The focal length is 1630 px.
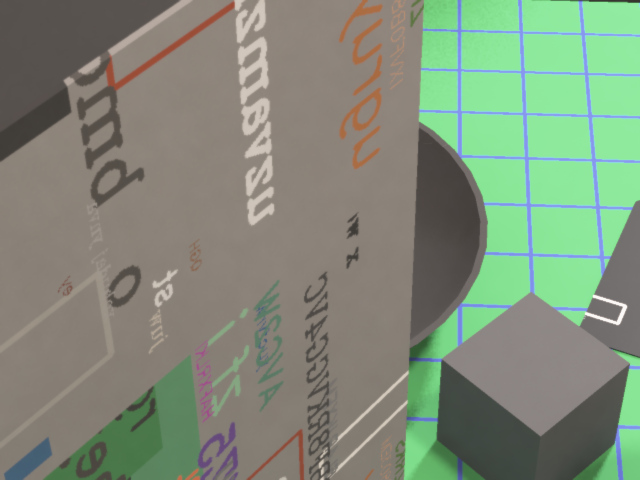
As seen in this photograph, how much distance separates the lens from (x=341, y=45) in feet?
1.09

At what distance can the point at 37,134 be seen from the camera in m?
0.27

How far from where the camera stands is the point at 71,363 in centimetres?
31.0

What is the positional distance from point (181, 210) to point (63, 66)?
2.01 inches

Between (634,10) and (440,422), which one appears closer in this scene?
(440,422)

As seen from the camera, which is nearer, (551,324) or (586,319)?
(551,324)

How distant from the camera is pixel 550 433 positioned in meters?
0.56

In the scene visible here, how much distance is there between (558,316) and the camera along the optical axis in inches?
23.49

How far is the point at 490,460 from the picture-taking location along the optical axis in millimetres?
594

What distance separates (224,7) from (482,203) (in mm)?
373

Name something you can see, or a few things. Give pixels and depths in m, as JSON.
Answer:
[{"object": "block", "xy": [530, 396], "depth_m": 0.571}]

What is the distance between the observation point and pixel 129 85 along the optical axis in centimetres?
28.3

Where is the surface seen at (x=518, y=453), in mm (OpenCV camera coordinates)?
(70, 76, 576)

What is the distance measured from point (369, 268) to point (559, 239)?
0.31 metres

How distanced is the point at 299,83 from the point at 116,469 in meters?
0.09

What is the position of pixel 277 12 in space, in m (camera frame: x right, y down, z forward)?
(-0.008, -0.043, 0.308)

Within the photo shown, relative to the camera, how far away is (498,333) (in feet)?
1.94

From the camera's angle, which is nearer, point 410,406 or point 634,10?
point 410,406
